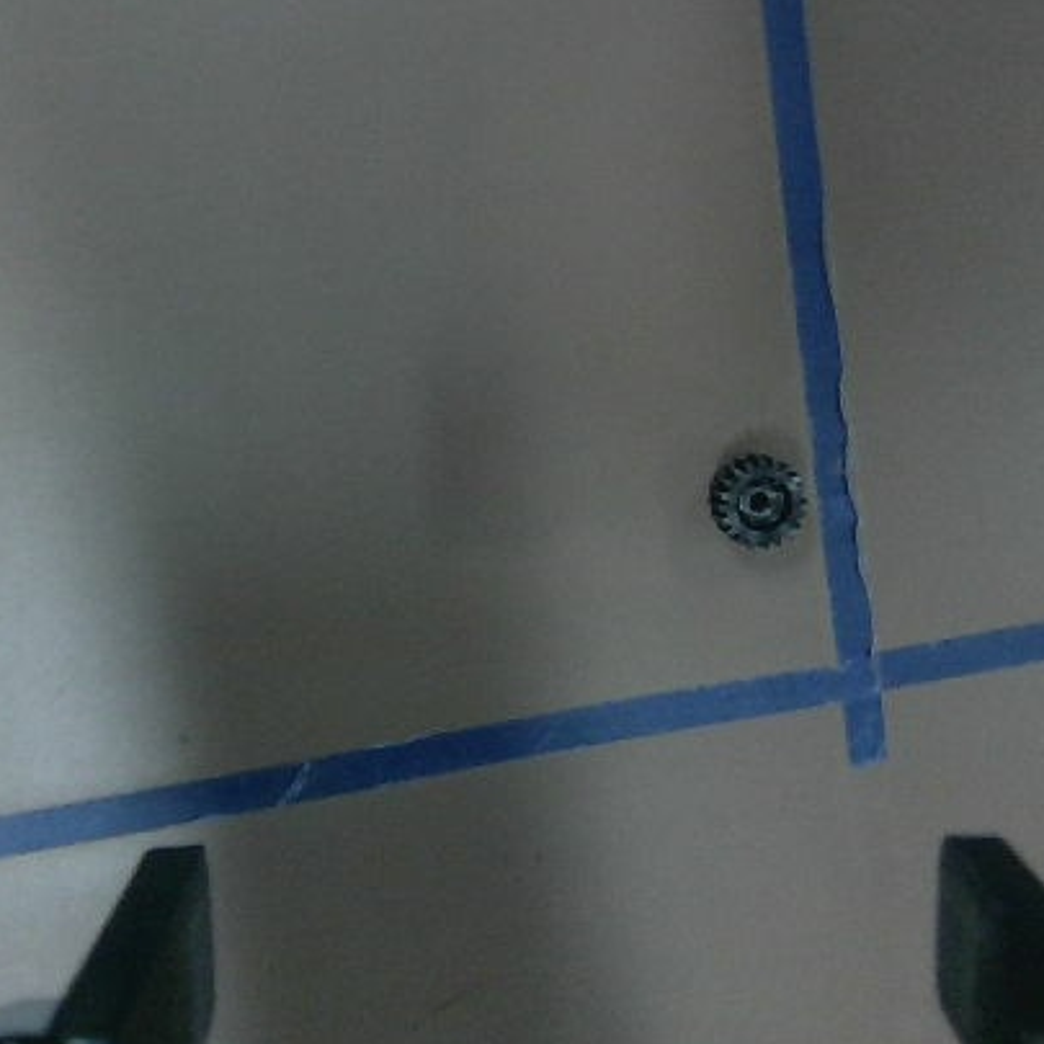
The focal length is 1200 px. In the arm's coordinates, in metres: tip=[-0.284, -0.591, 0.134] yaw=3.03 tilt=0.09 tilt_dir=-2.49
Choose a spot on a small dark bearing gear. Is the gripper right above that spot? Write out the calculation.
Small dark bearing gear: at (756, 496)
Spot straight below the gripper: (494, 651)
Gap right in the image ~ 0.063 m
Gap up in the image ~ 0.036 m
Image right, in the arm's axes = (cos(yaw), sin(yaw)) = (cos(3.03), sin(3.03)) = (-0.994, 0.111)
Image up, in the arm's axes = (-sin(yaw), cos(yaw)) = (-0.111, -0.994)
Move = gap right * image right + gap up * image up = 0.063 * (-0.994, 0.111) + 0.036 * (-0.111, -0.994) = (-0.067, -0.029) m
Goal = tip + move = (-0.284, -0.591) + (-0.067, -0.029) = (-0.351, -0.620) m
Length of the move = sqrt((-0.067)**2 + (-0.029)**2) = 0.073 m
Lined up (within 0.02 m)? 0.073 >= 0.02, so no
